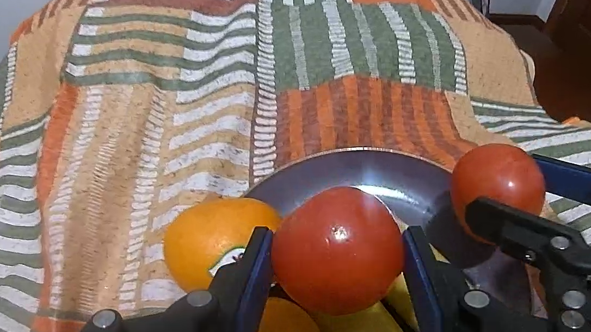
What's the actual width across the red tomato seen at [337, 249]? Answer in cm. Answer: approx. 4.3 cm
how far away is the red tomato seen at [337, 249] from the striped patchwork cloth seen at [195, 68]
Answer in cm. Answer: approx. 25.3 cm
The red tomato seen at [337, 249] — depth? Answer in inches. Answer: approx. 3.8 in
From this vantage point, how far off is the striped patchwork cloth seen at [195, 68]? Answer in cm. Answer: approx. 28.4 cm
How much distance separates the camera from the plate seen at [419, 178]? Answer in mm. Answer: approx. 209 mm
